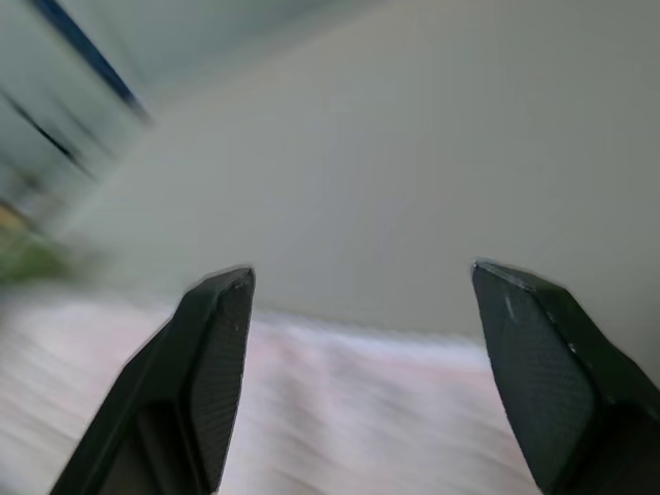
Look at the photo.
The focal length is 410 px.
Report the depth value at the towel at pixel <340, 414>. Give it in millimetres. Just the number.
174
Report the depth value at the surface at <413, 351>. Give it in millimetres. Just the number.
177
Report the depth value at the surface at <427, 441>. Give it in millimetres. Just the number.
149
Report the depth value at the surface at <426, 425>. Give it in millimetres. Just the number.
153
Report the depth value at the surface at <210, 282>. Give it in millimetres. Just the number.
85
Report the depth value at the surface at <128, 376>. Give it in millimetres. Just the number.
63
